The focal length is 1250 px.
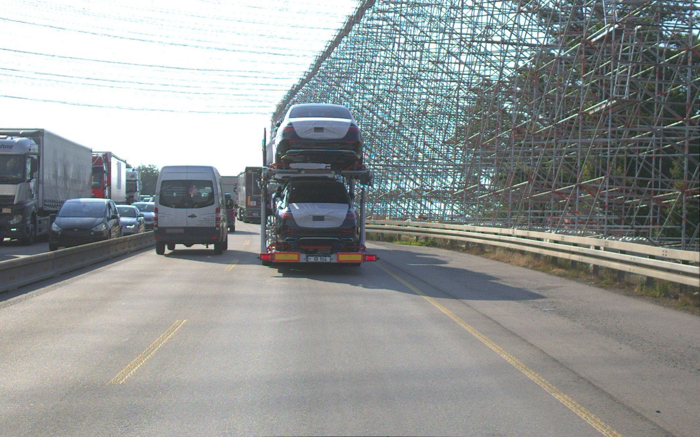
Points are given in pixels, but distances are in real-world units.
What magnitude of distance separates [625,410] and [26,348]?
21.5 ft

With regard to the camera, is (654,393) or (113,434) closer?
(113,434)

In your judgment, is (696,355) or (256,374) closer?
(256,374)

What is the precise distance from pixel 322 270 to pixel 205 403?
19.6 meters

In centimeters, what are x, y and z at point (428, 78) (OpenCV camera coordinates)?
(410, -686, 6362)

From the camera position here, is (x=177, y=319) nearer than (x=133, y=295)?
Yes

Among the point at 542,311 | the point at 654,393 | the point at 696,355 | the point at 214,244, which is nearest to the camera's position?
the point at 654,393

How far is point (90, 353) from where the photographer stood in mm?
12853

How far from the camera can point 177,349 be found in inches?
526

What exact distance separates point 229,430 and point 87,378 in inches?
107

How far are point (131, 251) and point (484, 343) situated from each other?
869 inches

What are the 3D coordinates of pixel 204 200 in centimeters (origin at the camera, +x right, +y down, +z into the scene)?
(-410, -40, 3571)

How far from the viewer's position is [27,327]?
51.0 ft

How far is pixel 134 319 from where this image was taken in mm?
16675

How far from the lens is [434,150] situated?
6295 cm

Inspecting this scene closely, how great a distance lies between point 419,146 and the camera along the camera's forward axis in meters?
65.2

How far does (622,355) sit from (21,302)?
9.90 metres

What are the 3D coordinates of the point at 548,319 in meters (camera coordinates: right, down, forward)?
(2.85, 1.48, 17.71)

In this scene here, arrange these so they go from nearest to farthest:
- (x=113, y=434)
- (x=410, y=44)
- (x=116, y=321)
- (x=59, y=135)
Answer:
(x=113, y=434) < (x=116, y=321) < (x=59, y=135) < (x=410, y=44)

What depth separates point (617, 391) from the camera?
10.7 m

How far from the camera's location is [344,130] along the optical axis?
26.5m

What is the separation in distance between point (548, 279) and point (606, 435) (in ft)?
61.3

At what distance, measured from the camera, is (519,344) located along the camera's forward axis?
14581 millimetres
